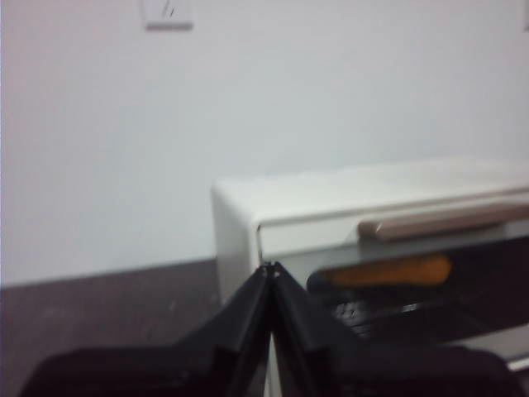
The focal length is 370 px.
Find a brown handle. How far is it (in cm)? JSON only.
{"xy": [399, 227], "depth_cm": 27.6}
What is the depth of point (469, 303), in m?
0.459
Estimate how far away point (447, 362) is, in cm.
5.3
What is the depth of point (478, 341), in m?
0.334
